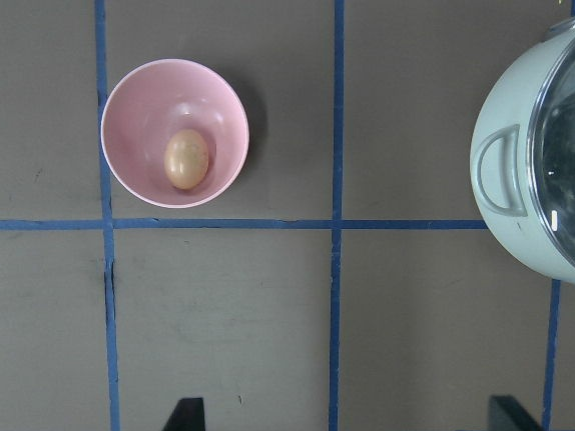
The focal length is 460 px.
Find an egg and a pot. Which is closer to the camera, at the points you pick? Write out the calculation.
Egg: pixel (185, 159), depth ≈ 44.3 cm
Pot: pixel (515, 221), depth ≈ 37.4 cm
Compare the depths: 37.4 < 44.3
Answer: pot
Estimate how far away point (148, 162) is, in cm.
46.5
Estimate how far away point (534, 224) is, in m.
0.359
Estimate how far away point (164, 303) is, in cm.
49.7
